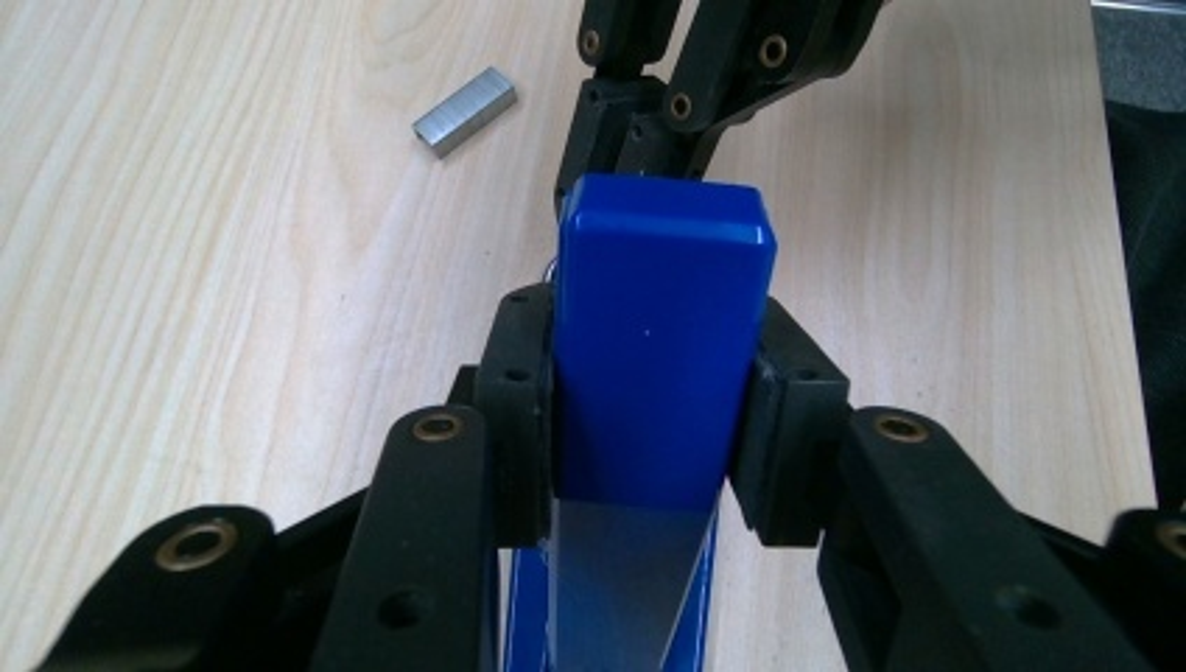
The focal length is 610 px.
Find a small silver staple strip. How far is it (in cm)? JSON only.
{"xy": [468, 110], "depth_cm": 20.6}
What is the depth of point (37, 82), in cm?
22.7
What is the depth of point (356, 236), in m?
0.201
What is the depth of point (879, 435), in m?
0.070
